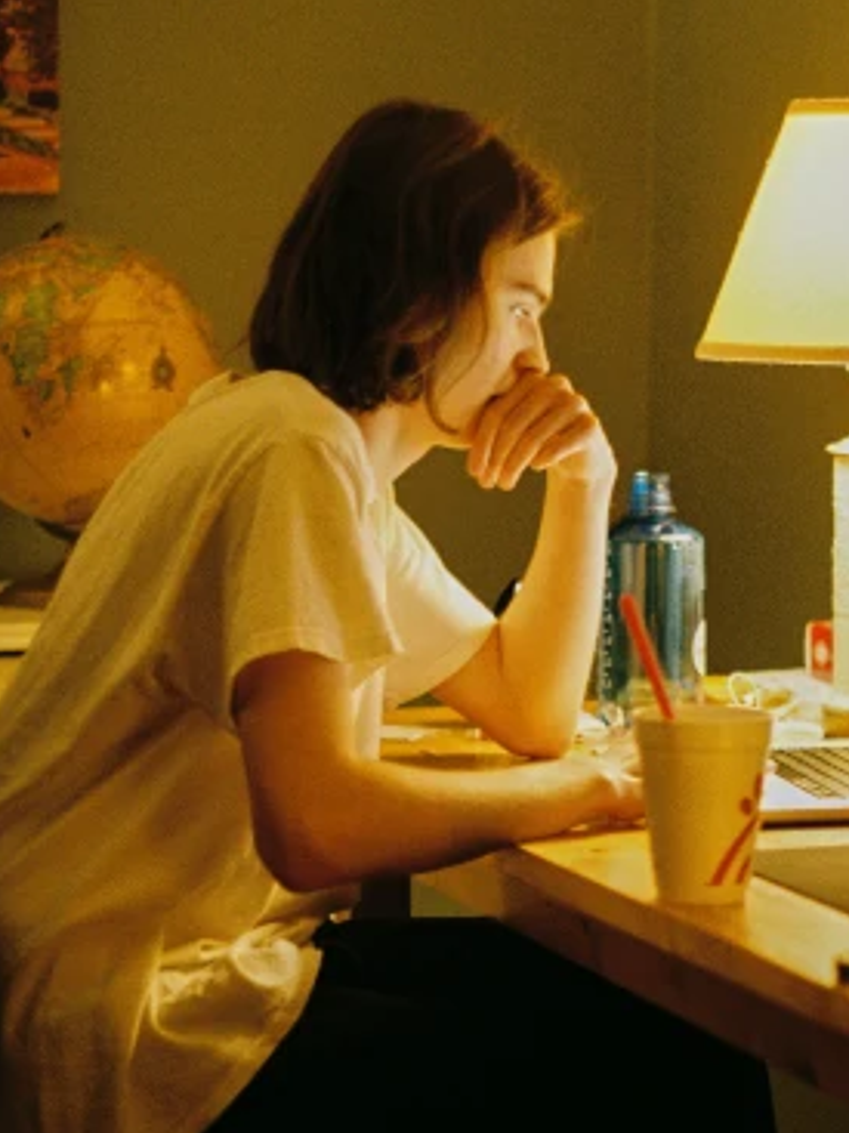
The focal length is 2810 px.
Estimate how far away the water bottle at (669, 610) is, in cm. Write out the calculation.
Opposite edges: (650, 470), (624, 720)
Real size ~ 24.5 cm
Apparent size = sqrt((650 - 624)**2 + (720 - 470)**2) = 251 px
Distance = focal length * real size / apparent size = 2810 * 24.5 / 251 = 274.3 cm
